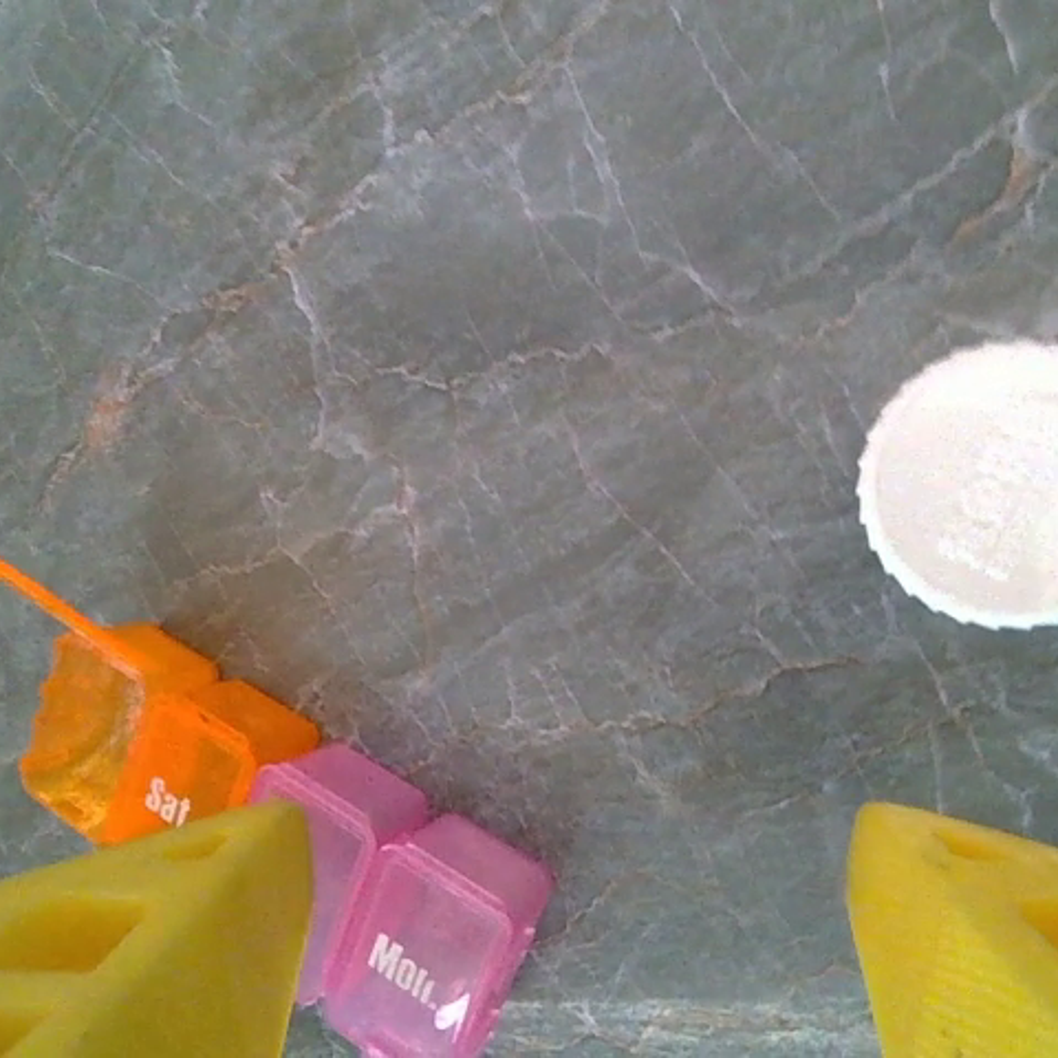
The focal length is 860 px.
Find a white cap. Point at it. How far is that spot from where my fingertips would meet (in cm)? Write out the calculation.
Where the fingertips would meet: pixel (581, 846), depth: about 9.3 cm
White cap: pixel (1017, 472), depth: about 12.1 cm
Forward = object depth - fingertip depth = 12.1 - 9.3 = 2.8 cm
Right of the fingertips: about 6.2 cm
Down from the fingertips: about -4.2 cm
Distance = sqrt(forward^2 + right^2 + down^2) = sqrt(2.8^2 + 6.2^2 + (-4.2)^2) = 8.0 cm
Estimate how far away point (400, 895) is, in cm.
15.0
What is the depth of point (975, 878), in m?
0.07
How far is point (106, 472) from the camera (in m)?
0.20
